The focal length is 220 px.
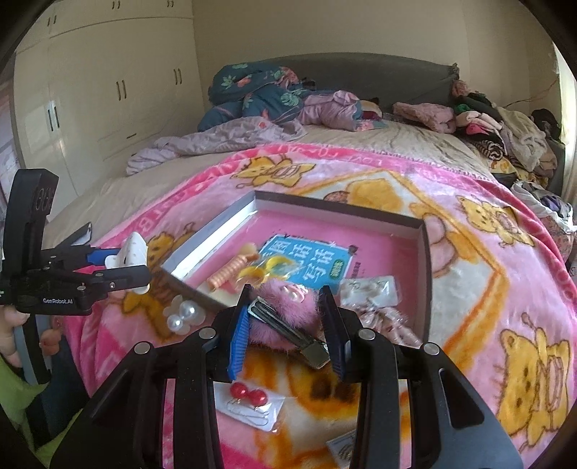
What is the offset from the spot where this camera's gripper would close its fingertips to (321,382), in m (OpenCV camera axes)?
(0.030, 0.096, 0.039)

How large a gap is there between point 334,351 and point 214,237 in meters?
0.290

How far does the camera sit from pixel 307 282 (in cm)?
26.4

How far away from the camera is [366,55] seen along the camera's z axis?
4.507ft

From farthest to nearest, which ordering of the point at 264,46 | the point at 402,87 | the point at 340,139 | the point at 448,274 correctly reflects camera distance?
the point at 264,46
the point at 402,87
the point at 340,139
the point at 448,274

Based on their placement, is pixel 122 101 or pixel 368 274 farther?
pixel 122 101

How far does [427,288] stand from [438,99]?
1.920 m

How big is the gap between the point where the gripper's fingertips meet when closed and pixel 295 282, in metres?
0.138

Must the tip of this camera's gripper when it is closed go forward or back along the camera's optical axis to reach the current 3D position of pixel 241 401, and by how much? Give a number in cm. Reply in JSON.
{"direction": "forward", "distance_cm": 2.0}

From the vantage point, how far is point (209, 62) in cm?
202.1

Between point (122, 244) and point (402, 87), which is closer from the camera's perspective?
point (122, 244)

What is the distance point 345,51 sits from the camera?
149.0 centimetres

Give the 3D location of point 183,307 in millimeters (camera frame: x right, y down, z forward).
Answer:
(-112, 76, 213)

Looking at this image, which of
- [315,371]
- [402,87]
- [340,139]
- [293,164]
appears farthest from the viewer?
[402,87]

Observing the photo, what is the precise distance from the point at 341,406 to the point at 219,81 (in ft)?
5.231

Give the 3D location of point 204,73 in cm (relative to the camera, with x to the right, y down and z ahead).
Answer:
(-106.7, -211.4, 214.7)

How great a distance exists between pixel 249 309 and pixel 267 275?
0.153m

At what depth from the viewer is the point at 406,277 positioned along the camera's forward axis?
9.85 inches

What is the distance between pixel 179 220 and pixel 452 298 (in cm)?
47.5

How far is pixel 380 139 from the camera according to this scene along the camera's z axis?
90.6 centimetres

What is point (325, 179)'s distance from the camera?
1.639ft

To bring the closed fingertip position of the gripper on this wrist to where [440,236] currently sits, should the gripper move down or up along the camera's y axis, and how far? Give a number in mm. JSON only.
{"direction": "up", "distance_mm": 38}

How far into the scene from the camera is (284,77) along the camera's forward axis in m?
1.147

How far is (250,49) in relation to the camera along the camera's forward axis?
180.0 cm

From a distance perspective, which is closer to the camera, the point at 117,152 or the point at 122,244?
the point at 122,244

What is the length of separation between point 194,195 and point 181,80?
2545 millimetres

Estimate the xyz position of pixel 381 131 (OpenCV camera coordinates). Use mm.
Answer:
(523, -581, 1046)
